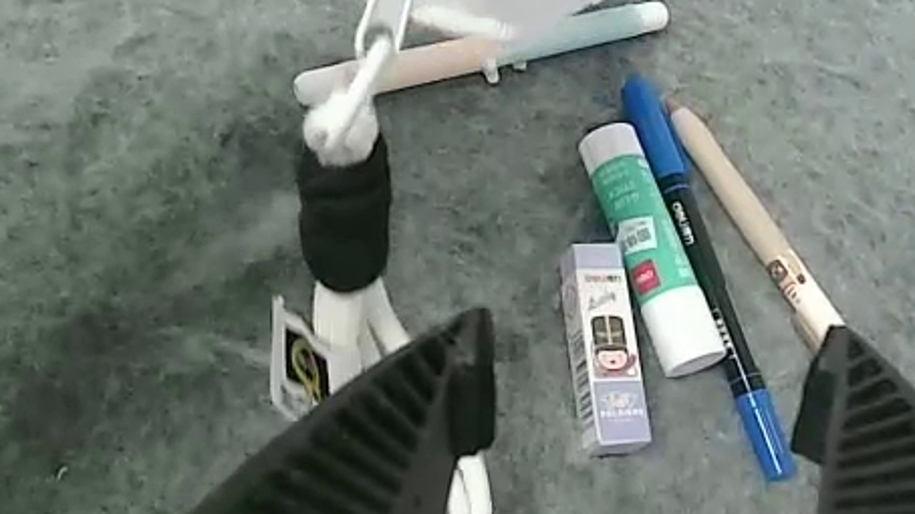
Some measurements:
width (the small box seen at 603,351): 20 mm.
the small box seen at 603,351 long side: 61 mm.
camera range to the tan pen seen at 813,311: 290 mm.
